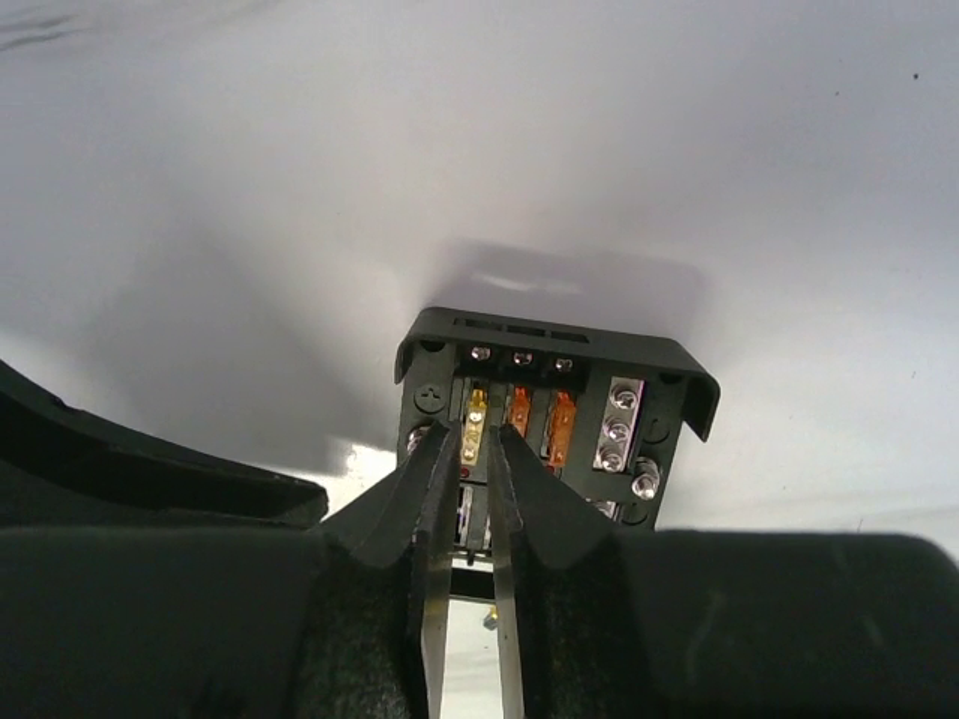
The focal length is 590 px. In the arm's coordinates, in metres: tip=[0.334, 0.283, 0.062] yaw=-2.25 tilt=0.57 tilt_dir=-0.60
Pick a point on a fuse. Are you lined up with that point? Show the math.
Fuse: pixel (477, 400)
Going straight down, the gripper lands at: (467, 407)
Gap right in the image ≈ 0.002 m
Gap up in the image ≈ 0.002 m
Image right, in the arm's axes = (cos(yaw), sin(yaw)) = (cos(-2.25), sin(-2.25)) = (-0.628, -0.778)
Image up, in the arm's axes = (-sin(yaw), cos(yaw)) = (0.778, -0.628)
Move = gap right × image right + gap up × image up = 0.002 × (-0.628, -0.778) + 0.002 × (0.778, -0.628) = (0.000, -0.003) m
Goal = tip + move = (0.334, 0.283) + (0.000, -0.003) = (0.334, 0.280) m
Length of the move = √(0.000² + (-0.003)²) = 0.003 m
Lined up (within 0.02 m)? 0.003 < 0.02, so yes
